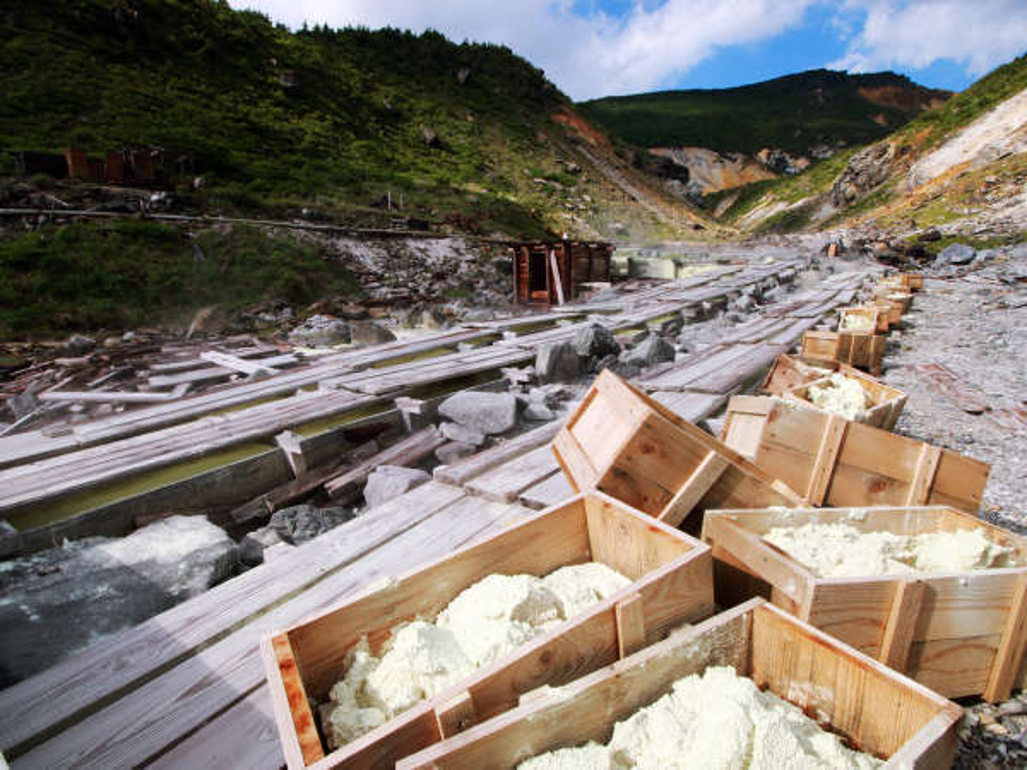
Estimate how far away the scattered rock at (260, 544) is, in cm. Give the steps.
Edges: (240, 559), (282, 538)
Actual span ≈ 33.5 cm
Apparent span = √((282 - 240)² + (559 - 538)²) = 47 px
Focal length ≈ 540 px
Distance = focal length × actual span / apparent span = 540 × 33.5 / 47 = 384.9 cm
